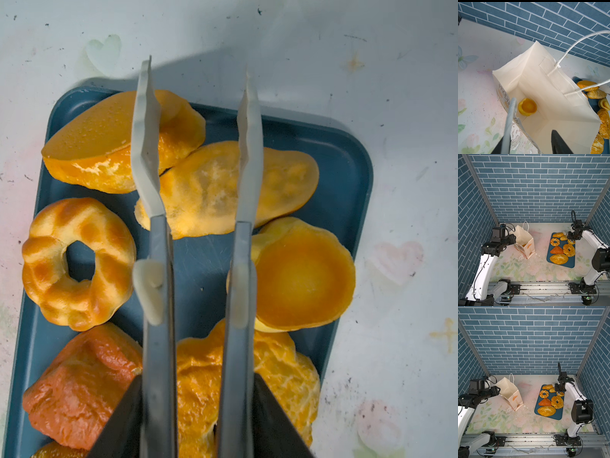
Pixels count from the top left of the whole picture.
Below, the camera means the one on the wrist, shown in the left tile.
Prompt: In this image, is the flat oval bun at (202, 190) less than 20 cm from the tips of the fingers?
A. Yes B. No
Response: A

